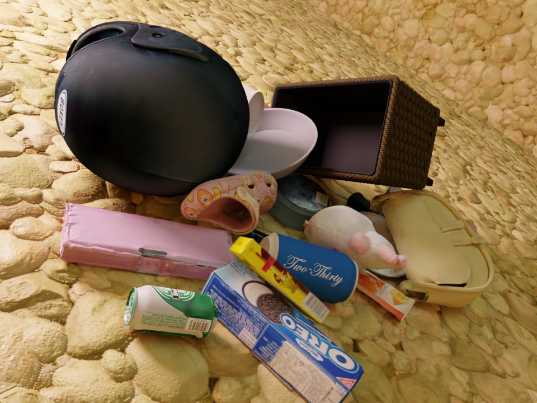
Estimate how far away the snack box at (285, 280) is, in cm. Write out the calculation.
Edge pixels: (236, 240), (324, 320)
True size ≈ 15.8 cm
Size in pixels = sqrt((324 - 236)^2 + (320 - 240)^2) = 119 px
Focal length ≈ 510 px
Depth = focal length * true size / size in pixels = 510 * 15.8 / 119 = 67.7 cm
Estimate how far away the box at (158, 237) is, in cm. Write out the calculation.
Edge pixels: (61, 231), (235, 258)
True size ≈ 23.9 cm
Size in pixels = sqrt((235 - 61)^2 + (258 - 231)^2) = 176 px
Depth = focal length * true size / size in pixels = 510 * 23.9 / 176 = 69.3 cm
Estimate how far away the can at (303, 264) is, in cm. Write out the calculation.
Edge pixels: (272, 232), (349, 297)
True size ≈ 15.1 cm
Size in pixels = sqrt((349 - 272)^2 + (297 - 232)^2) = 101 px
Depth = focal length * true size / size in pixels = 510 * 15.1 / 101 = 76.2 cm
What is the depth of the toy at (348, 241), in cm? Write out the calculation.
Edge pixels: (310, 219), (405, 266)
True size ≈ 17.7 cm
Size in pixels = sqrt((405 - 310)^2 + (266 - 219)^2) = 106 px
Depth = focal length * true size / size in pixels = 510 * 17.7 / 106 = 85.2 cm
